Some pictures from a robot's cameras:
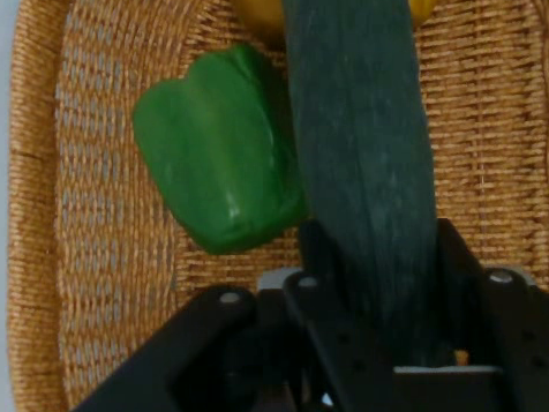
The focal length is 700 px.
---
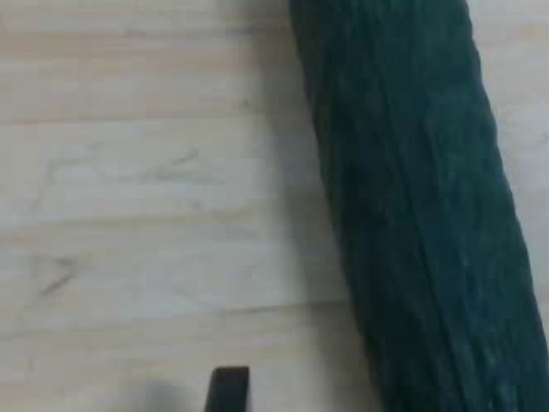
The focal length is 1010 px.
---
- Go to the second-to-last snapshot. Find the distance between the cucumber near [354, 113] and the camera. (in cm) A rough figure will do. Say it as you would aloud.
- seventeen centimetres
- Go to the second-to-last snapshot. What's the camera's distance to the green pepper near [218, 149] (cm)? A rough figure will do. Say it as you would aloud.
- twenty-seven centimetres
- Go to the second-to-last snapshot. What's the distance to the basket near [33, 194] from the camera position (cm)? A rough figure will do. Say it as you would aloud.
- thirty-one centimetres
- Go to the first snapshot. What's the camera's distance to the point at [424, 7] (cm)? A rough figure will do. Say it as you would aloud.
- twenty-eight centimetres
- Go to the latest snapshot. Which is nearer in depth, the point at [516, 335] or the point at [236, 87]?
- the point at [516, 335]
